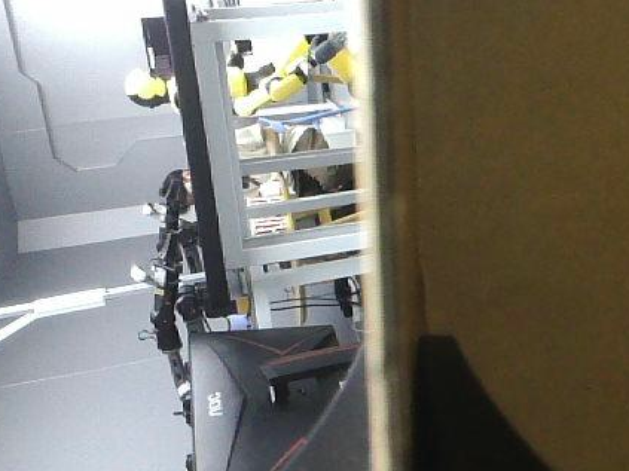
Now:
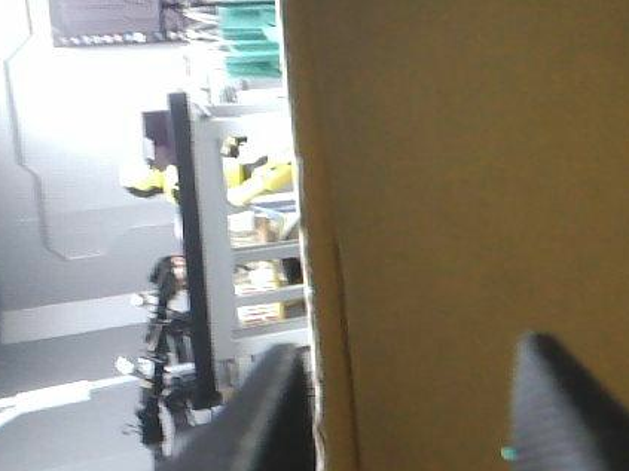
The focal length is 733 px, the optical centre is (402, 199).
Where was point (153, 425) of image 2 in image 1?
[169, 332]
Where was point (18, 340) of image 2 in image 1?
[34, 249]
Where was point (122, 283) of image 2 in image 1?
[134, 195]
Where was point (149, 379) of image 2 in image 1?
[161, 286]
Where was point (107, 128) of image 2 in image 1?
[108, 35]
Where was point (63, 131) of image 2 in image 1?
[62, 38]
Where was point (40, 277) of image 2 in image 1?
[50, 187]
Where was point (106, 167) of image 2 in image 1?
[109, 75]
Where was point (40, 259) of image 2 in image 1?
[49, 169]
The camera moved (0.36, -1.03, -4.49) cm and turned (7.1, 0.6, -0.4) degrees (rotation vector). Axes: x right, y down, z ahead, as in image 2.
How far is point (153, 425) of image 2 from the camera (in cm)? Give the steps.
Match in image 1: (169, 332)
Lens distortion: small
Corrected for the turn = (169, 332) rotated by (-7.1, -0.6, 0.4) degrees = (152, 427)
Parallax in y = 427 - 425 = 2 px, too small to triangulate
Depth ≈ 252.3 cm
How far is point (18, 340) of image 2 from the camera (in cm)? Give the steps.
Match in image 1: (34, 249)
Lens distortion: small
Corrected for the turn = (34, 249) rotated by (-7.1, -0.6, 0.4) degrees = (18, 339)
Parallax in y = 339 - 340 = -1 px, too small to triangulate
Depth ≈ 521.1 cm
